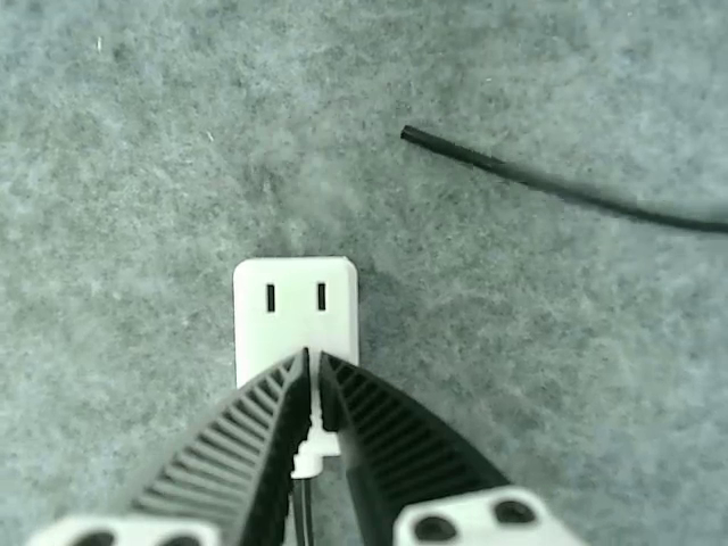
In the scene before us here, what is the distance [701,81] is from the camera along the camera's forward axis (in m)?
0.148

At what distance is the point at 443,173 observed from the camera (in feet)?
0.471

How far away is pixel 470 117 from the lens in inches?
5.66

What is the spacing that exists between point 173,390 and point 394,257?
7.1cm

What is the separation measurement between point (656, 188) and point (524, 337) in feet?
0.187

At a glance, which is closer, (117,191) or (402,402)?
(402,402)

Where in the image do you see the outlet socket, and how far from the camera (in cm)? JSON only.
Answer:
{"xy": [297, 308], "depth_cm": 13.3}

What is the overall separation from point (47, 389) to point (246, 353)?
0.056m

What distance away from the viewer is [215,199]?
5.50 inches

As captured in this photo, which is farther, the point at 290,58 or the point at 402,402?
the point at 290,58

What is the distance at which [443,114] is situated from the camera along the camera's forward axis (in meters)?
0.143

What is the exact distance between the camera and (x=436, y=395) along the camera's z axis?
0.146m

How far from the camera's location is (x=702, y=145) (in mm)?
148

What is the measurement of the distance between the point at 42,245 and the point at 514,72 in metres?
0.137

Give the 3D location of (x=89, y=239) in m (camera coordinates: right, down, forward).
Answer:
(-0.073, -0.009, 0.138)

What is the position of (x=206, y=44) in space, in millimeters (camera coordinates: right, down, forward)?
(-42, -62, 139)

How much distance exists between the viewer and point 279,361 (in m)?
0.120
